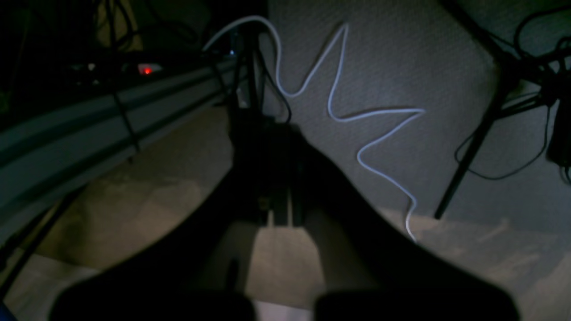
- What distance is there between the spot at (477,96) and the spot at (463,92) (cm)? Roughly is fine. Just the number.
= 3
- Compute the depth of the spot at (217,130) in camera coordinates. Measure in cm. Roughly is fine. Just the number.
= 69
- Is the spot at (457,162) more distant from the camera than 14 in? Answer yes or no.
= yes
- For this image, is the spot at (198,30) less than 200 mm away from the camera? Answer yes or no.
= no
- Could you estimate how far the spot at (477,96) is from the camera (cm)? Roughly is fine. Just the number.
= 54
